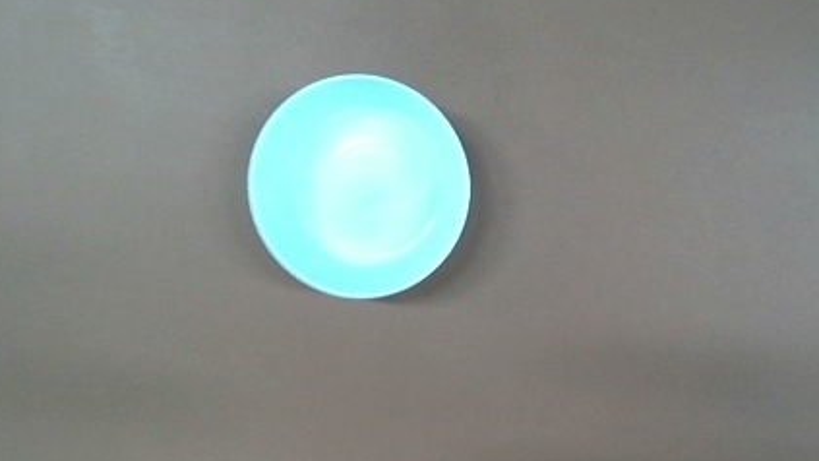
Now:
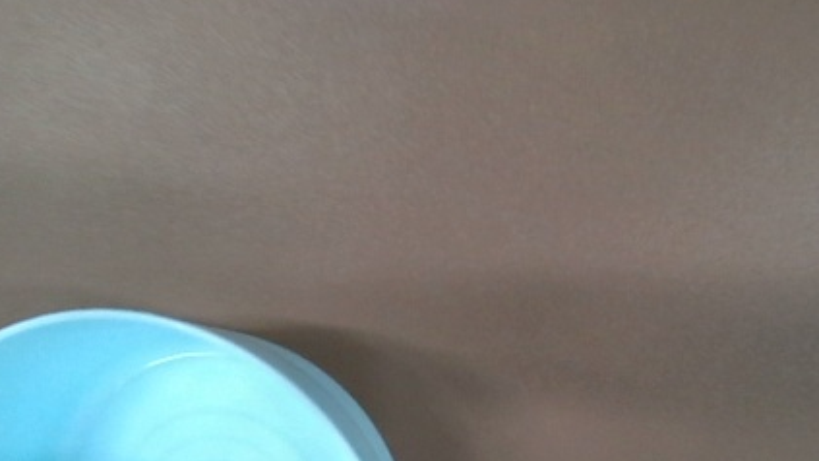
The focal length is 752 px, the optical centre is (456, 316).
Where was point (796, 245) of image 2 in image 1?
[598, 67]
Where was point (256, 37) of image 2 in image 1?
out of view
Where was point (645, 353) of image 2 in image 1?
[536, 115]
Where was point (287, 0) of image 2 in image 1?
out of view
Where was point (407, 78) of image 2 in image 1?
out of view
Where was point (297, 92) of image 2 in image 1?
[390, 4]
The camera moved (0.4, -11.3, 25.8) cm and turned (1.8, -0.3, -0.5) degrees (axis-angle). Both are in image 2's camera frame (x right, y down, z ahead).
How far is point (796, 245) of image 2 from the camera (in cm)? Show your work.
In image 1: (598, 67)
Lens distortion: small
Corrected for the turn = (598, 67) rotated by (-1.8, 0.3, 0.5) degrees = (603, 94)
Shift in x = 603 - 796 = -193 px
Pixels from centre = 603 - 456 = 147 px
Depth = (focal length · move right - pixels from centre · move ahead) / shift = (752 · 0.4 - 147 · 25.8) / (-193) = (300.8 - 3792.6) / (-193) = -3491.8 / (-193) = 18.1 cm
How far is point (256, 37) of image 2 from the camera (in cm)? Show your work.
In image 1: out of view, so can't triangulate
Estimated depth ≈ 17.8 cm
